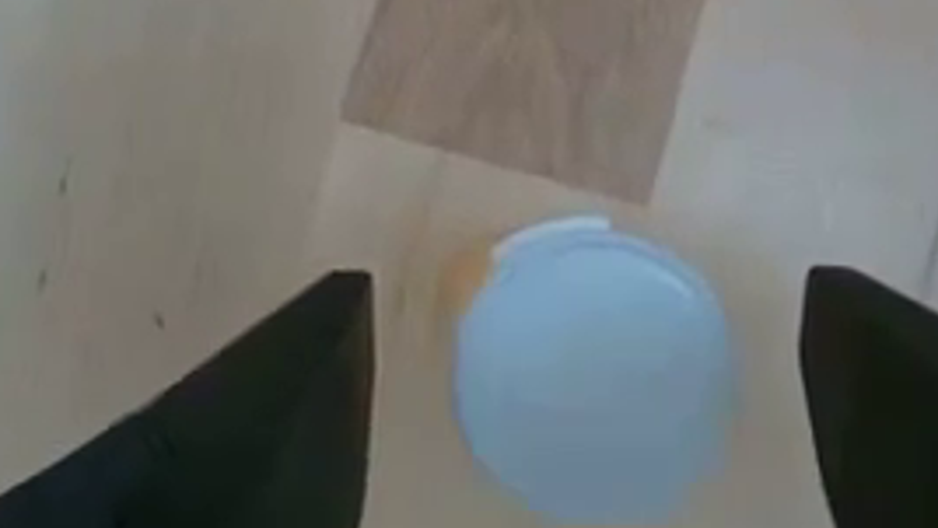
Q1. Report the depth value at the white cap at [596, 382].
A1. 95 mm.

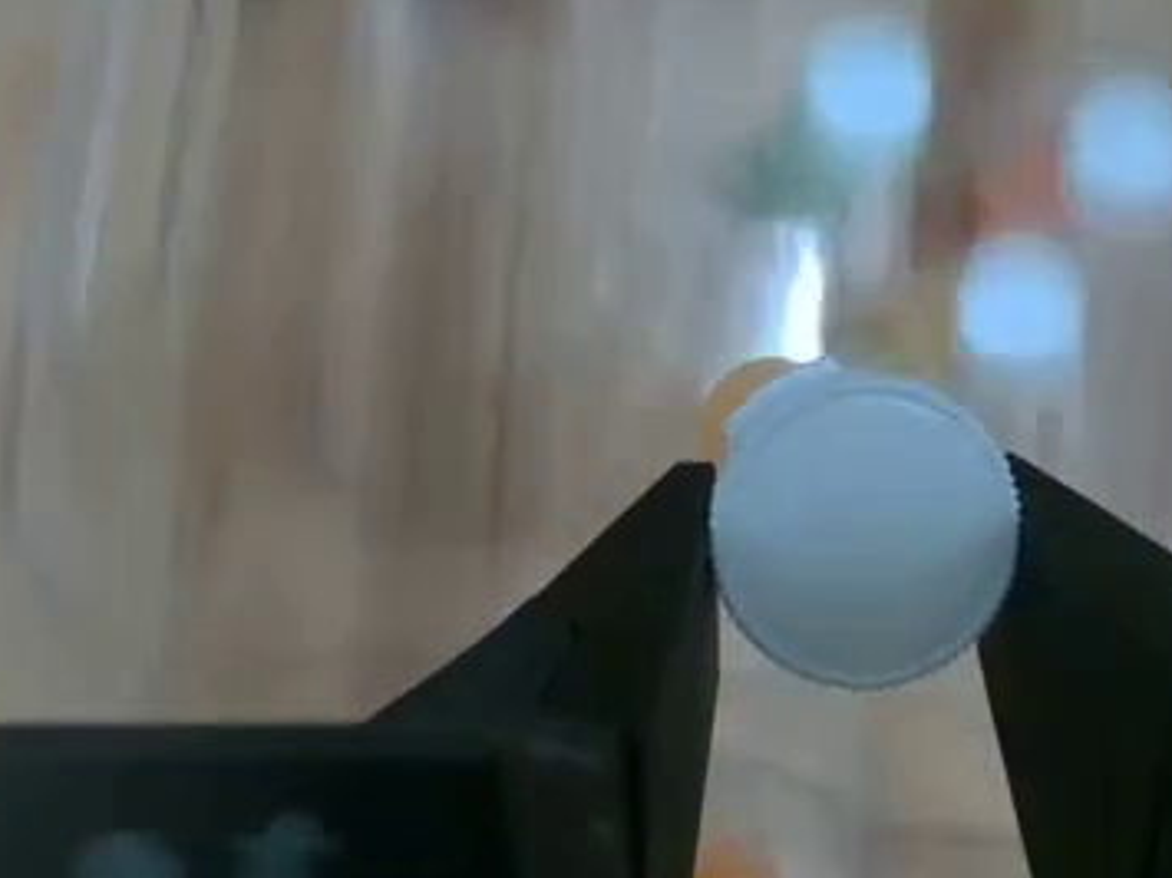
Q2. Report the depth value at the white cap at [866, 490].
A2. 93 mm.

